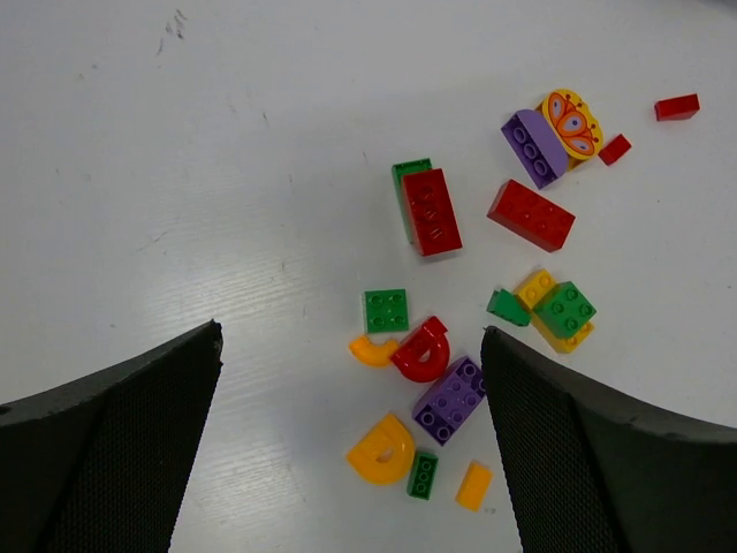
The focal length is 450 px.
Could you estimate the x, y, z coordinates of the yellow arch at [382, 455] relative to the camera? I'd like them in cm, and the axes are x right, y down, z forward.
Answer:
[1.2, 13.4, 34.2]
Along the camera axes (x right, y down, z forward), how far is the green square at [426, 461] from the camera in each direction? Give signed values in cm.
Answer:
[4.6, 13.9, 34.2]
